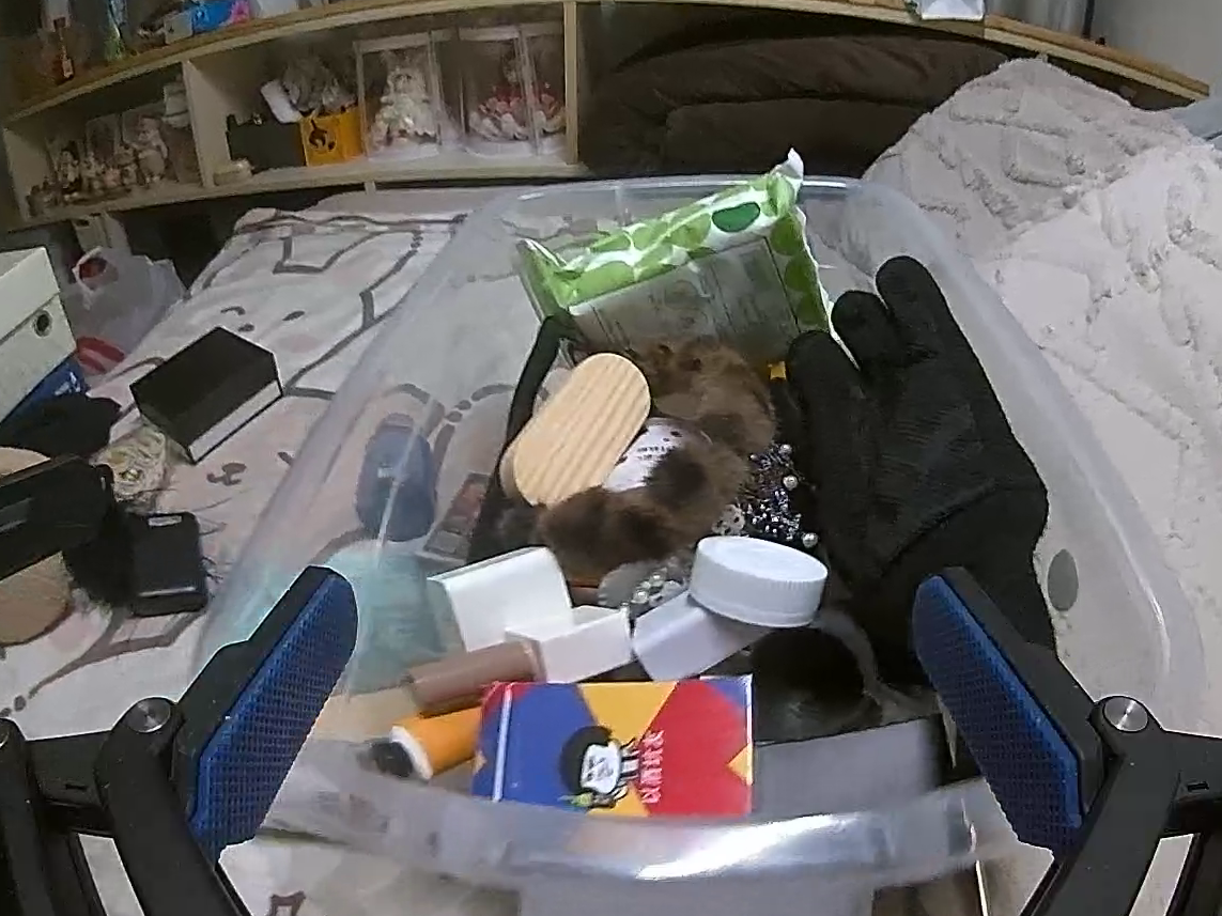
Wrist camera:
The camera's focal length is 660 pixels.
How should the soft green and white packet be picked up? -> Grip it gently around the middle, without squeezing hard.
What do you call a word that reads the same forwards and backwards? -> A palindrome.
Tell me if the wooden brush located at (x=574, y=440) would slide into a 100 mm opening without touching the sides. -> Yes
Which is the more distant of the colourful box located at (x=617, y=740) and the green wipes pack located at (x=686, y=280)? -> The green wipes pack
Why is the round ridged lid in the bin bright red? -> It isn't red; the lid is white.
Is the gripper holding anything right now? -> No, its jaws are open and empty.
